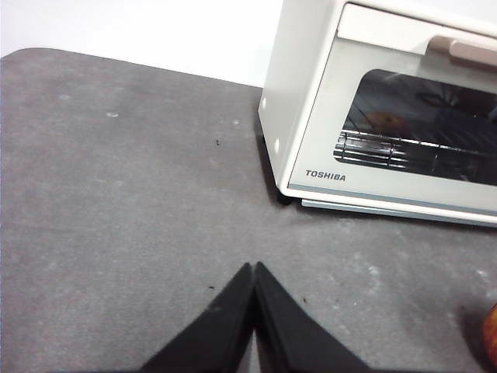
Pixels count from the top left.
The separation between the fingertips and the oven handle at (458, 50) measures 9.2 inches.
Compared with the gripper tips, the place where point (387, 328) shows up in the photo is lower.
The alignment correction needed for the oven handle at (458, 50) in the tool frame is 5.7 inches to the right and 2.9 inches up.
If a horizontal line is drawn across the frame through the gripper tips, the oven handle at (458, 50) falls above it.
